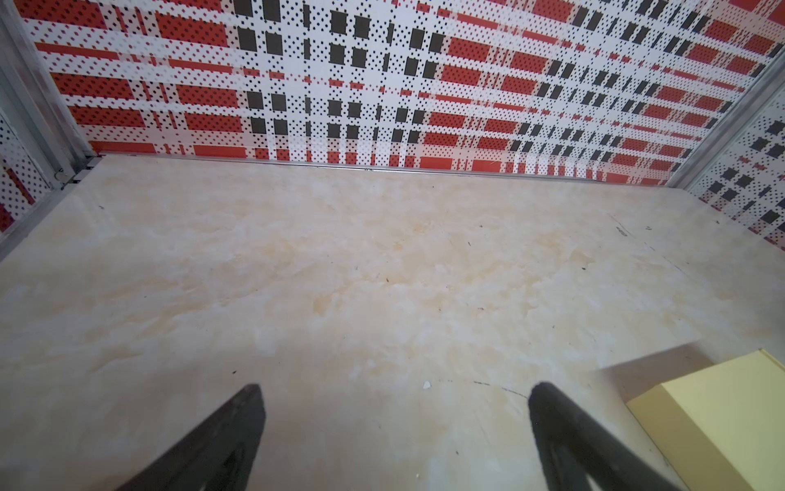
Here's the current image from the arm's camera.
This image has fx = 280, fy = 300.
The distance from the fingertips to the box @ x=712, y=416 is 270 mm.
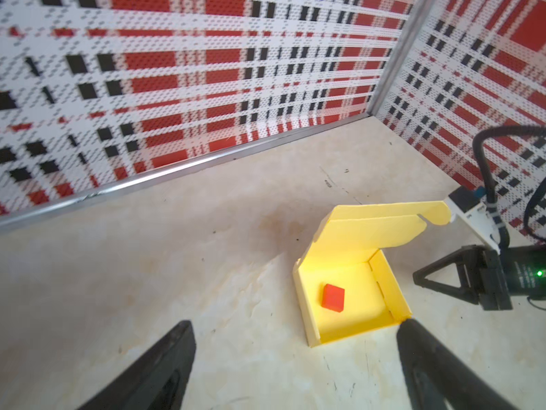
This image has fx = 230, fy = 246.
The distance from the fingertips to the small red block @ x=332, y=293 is 276 mm.
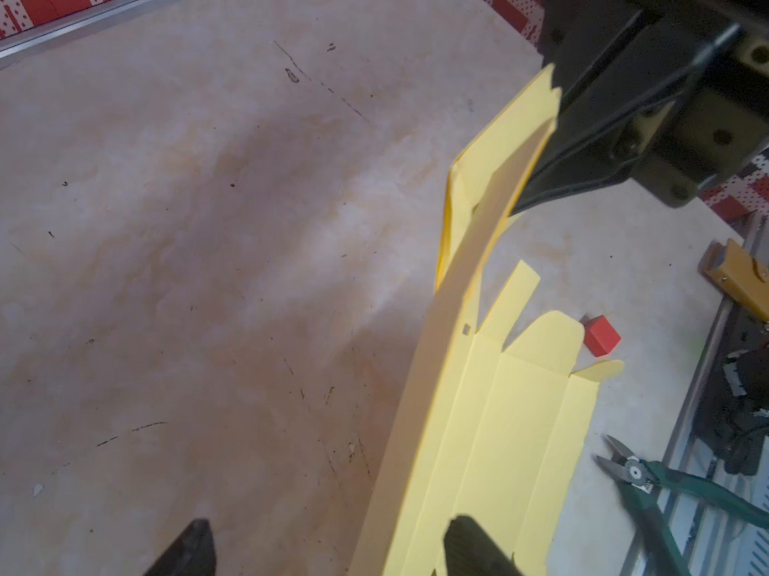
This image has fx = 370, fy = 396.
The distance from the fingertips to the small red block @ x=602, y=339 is 415 mm.
